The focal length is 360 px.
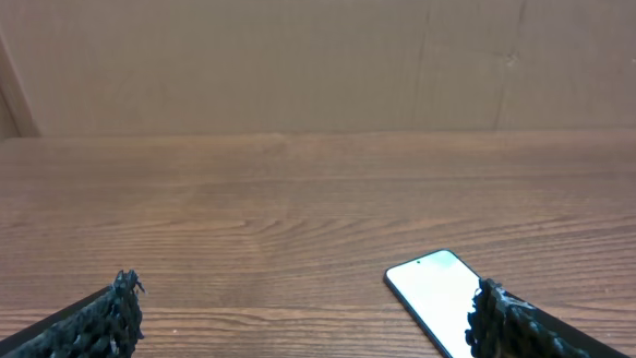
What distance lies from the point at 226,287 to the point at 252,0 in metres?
0.420

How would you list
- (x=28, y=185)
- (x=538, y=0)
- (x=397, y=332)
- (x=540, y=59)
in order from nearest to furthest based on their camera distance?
(x=397, y=332), (x=28, y=185), (x=538, y=0), (x=540, y=59)

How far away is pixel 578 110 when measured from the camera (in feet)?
2.007

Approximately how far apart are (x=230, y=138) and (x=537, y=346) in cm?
58.8

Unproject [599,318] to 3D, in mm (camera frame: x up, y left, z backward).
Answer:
(-112, -227, -289)

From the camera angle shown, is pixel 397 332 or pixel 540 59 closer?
pixel 397 332

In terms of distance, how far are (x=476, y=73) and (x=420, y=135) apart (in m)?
0.133

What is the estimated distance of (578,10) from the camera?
21.13 inches

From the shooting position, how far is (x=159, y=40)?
552 mm

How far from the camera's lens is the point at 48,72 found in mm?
575

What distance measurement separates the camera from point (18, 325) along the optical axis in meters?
0.289

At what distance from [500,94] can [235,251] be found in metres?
0.506

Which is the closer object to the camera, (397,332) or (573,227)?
(397,332)

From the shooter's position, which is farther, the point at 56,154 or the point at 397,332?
the point at 56,154

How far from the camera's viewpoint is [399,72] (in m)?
0.580

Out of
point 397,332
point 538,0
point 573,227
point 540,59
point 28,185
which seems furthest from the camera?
point 540,59

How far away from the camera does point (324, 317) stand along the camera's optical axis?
0.964 feet

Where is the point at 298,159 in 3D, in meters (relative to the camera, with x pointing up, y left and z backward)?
(0.029, 0.030, -0.537)

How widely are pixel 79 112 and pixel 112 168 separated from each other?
174 millimetres

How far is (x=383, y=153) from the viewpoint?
1.806ft

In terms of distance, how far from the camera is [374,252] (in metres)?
0.360

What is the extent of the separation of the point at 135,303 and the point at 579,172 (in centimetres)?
57.0

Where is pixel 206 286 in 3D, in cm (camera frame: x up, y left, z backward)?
(-9.9, 10.2, -32.4)
